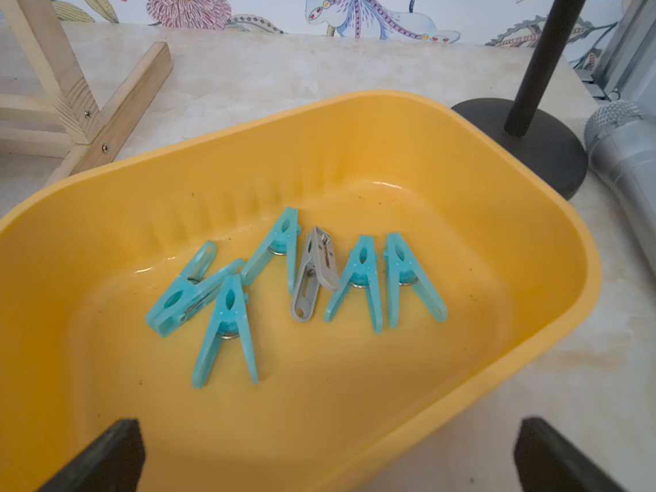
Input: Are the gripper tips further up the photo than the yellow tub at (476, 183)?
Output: No
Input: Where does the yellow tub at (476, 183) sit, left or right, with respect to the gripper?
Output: Right
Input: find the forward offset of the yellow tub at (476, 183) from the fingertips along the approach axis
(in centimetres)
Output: About 14.4 cm
